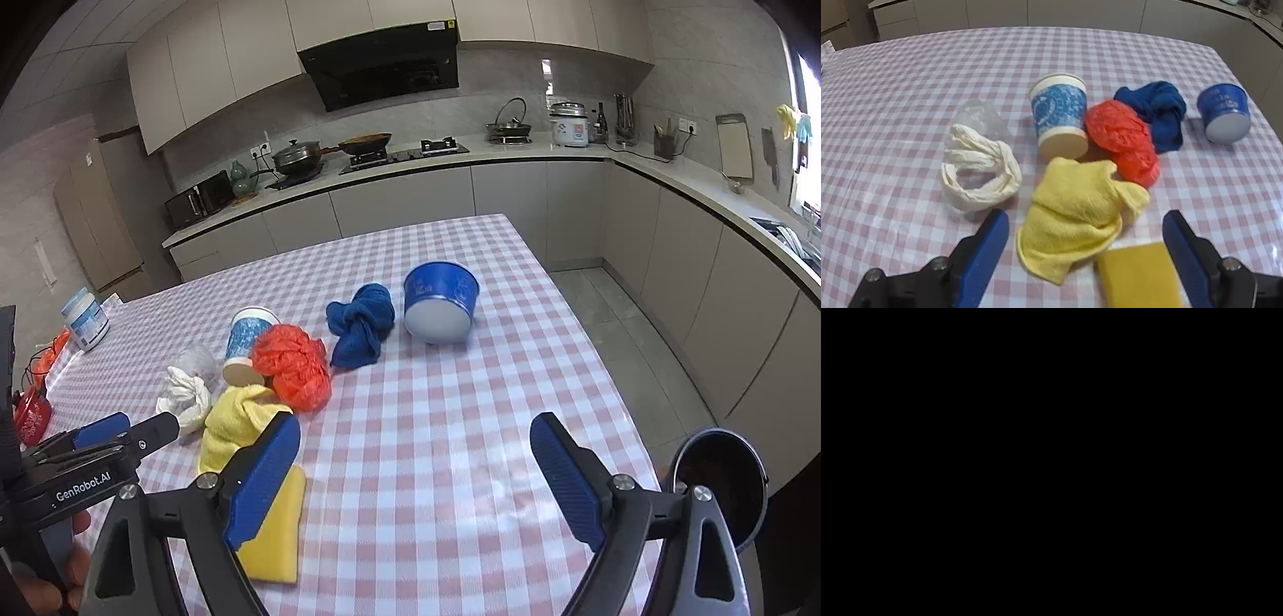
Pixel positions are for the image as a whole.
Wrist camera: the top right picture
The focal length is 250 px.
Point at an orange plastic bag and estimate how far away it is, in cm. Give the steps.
Pixel: (1124, 140)
Edge pixels: (1095, 105), (1157, 179)
Apparent span = √((1157 − 1095)² + (179 − 105)²) = 97 px
Real span ≈ 9.7 cm
Distance from the camera = focal length × real span / apparent span = 250 × 9.7 / 97 = 25.0 cm
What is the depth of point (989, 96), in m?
0.34
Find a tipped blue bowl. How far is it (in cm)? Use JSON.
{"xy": [1225, 112], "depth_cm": 26.7}
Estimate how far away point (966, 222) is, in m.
0.21
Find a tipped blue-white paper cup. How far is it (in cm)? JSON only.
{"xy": [1059, 120], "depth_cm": 24.0}
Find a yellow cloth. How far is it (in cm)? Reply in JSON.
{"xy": [1077, 217], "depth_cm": 19.5}
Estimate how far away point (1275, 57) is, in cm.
118.8
